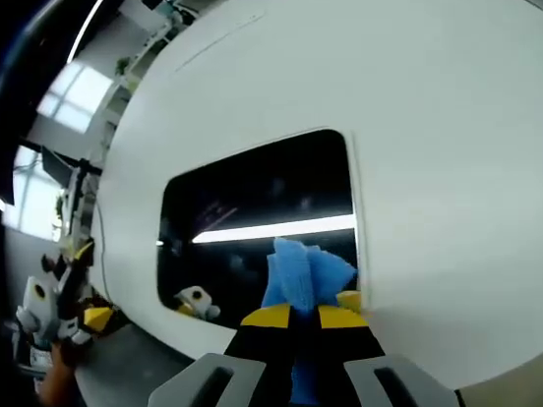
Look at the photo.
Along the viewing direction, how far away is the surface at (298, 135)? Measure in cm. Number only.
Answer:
16.7
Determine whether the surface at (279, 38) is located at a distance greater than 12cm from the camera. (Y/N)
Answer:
Y.
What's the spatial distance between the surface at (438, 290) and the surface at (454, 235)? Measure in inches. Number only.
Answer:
1.5
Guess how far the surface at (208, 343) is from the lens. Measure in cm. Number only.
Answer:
16.8
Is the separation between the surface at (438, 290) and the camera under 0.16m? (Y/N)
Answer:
Y.
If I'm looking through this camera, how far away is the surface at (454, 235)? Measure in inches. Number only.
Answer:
3.7
